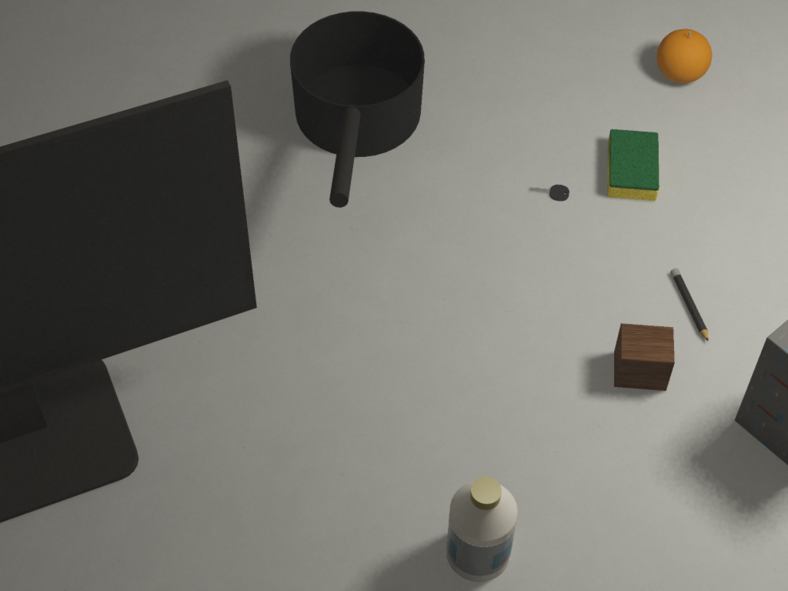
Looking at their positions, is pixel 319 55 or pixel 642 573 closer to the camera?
pixel 642 573

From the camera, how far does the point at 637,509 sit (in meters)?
1.550

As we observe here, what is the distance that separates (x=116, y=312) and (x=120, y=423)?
0.180 m

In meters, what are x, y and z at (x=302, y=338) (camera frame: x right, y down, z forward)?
(-0.106, 0.050, 1.677)

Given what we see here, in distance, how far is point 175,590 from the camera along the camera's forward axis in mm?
1490

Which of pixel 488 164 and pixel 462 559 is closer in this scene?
pixel 462 559

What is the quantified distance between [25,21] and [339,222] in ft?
1.846

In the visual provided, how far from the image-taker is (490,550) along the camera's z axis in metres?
1.440

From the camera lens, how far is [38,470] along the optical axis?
156.0 cm

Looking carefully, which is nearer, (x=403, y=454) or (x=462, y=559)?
(x=462, y=559)

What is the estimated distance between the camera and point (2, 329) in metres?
1.416

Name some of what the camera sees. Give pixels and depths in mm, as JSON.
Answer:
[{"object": "sponge", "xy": [632, 165], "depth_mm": 1803}, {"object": "pot", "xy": [356, 76], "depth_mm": 1920}]

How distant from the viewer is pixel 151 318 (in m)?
1.501

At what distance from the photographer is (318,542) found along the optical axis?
1524 mm

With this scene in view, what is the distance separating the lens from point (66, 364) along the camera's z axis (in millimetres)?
1501

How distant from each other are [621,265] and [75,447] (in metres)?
0.677

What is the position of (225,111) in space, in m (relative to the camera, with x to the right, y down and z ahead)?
(-0.153, -0.167, 1.307)

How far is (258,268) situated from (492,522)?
48.5 cm
